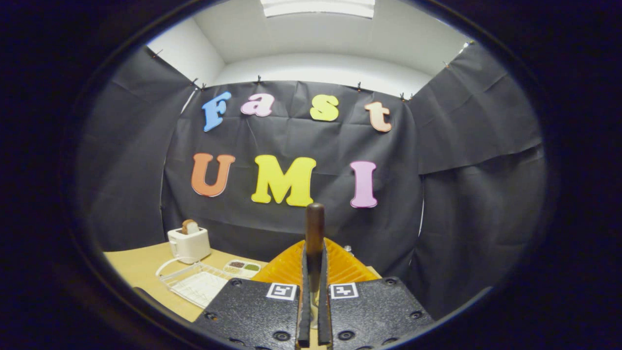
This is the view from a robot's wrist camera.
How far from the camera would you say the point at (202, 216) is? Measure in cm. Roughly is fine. About 77 cm.
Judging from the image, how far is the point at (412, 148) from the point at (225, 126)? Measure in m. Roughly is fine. About 1.29 m.
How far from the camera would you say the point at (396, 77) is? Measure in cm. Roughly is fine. About 111 cm.
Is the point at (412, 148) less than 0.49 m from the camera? Nope.
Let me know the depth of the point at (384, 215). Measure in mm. About 841 mm.
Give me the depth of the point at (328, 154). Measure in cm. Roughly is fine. About 91 cm.
